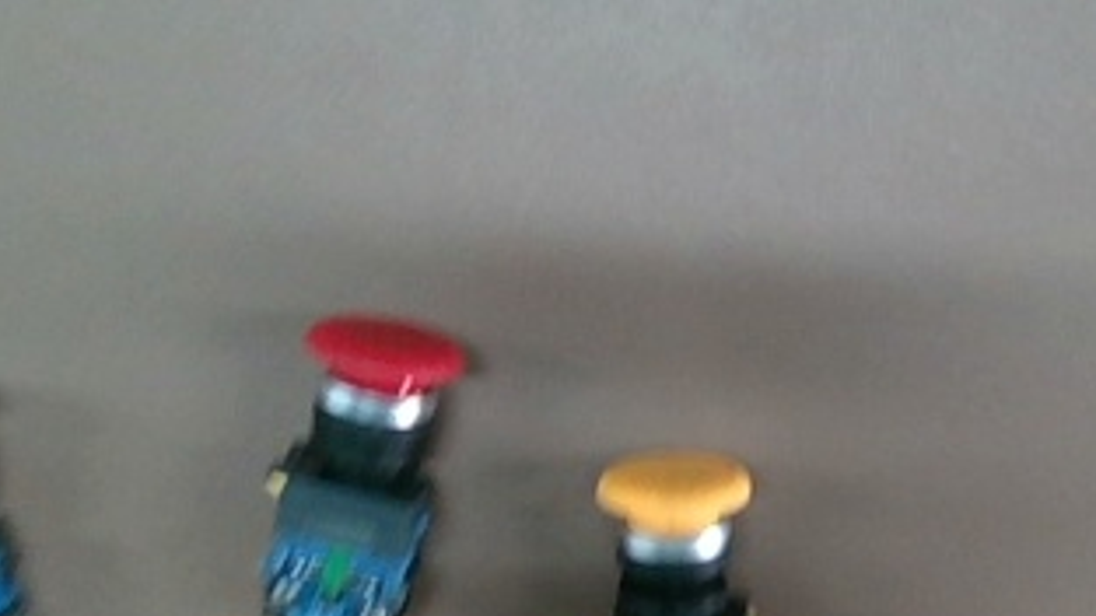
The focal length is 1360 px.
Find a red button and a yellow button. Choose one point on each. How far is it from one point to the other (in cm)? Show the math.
Red button: pixel (397, 358), depth ≈ 32.2 cm
Yellow button: pixel (670, 495), depth ≈ 33.3 cm
Gap in the image plane ≈ 7.2 cm
Depth gap = 33.3 − 32.2 = 1.1 cm
Straight-line distance = √(gap in the image plane² + depth gap²) = √(7.2² + 1.1²) = 7.3 cm
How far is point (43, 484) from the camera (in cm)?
35.5
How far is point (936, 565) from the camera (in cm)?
37.1
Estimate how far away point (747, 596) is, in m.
0.37
